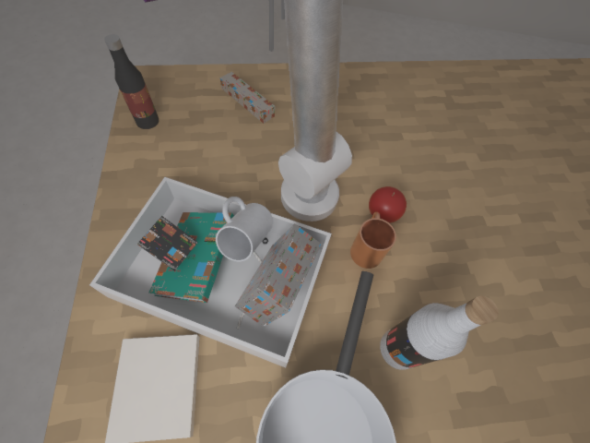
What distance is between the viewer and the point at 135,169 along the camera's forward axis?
82.0 cm

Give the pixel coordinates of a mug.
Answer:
[375,238]

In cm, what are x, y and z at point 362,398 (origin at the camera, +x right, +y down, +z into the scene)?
(11.3, 29.4, 55.5)

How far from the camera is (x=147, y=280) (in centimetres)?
68.4

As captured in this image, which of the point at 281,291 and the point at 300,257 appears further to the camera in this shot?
the point at 300,257

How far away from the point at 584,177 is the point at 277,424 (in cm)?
98.5

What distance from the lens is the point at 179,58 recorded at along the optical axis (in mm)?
2126

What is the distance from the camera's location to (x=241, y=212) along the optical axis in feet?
2.132

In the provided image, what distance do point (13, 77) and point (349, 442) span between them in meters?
2.538

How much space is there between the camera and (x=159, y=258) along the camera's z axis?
0.625m

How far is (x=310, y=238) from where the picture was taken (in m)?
0.640

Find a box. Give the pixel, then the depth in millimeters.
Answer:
(247,97), 912 millimeters

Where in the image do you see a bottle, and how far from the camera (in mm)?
[434,332], 459 mm

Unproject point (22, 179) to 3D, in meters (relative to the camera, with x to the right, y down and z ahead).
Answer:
(-1.324, -0.204, 1.619)

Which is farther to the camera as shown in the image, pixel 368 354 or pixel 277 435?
pixel 368 354

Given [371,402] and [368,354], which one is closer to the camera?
[371,402]

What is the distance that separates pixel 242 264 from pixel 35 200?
1.412 meters

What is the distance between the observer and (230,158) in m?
0.855

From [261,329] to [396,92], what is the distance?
0.800 metres

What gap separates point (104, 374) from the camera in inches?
23.57
